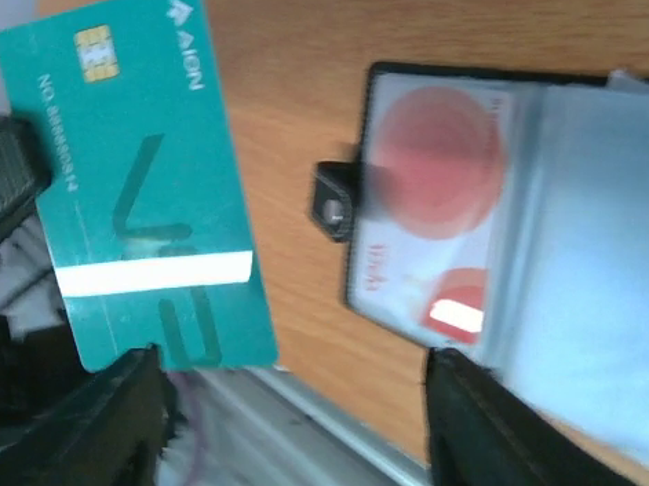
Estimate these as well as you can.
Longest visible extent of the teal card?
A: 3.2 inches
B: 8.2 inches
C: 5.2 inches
A
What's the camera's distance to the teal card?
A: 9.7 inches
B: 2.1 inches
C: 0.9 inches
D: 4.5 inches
D
